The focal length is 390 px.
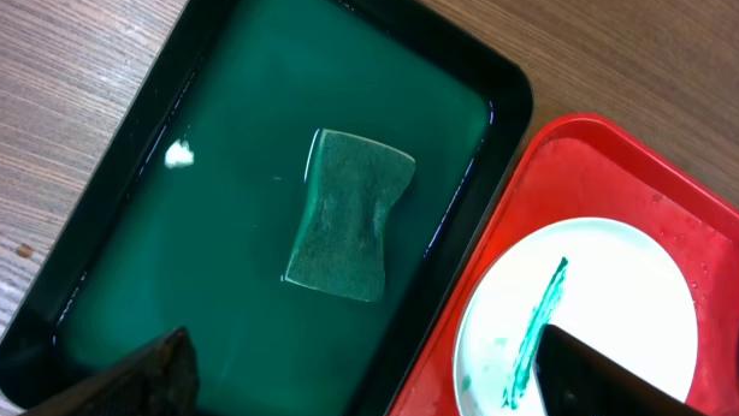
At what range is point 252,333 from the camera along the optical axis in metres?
0.234

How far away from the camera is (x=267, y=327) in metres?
0.236

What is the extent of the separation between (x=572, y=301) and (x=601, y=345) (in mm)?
44

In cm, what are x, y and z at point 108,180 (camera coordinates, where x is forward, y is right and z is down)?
(19.5, -13.2, -1.4)

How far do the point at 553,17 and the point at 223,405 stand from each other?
335mm

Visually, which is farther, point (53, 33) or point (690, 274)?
point (690, 274)

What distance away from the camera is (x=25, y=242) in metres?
0.210

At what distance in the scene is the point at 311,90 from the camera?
0.235 meters

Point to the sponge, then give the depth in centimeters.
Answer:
(348, 214), 21.8 centimeters

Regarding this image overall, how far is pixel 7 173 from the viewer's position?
8.16 inches

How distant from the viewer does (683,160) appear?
29.9 centimetres

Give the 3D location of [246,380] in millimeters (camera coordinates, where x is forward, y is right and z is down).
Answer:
(234, -75, 104)

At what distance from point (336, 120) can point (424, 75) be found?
0.210ft

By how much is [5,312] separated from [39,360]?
0.035m

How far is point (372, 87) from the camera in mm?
242

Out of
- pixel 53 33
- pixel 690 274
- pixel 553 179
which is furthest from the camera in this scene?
pixel 690 274

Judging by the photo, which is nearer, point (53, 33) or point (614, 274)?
point (53, 33)

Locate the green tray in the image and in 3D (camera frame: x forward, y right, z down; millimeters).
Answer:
[126,233], at (218, -137, 15)

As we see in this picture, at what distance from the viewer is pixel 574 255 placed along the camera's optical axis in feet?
0.899
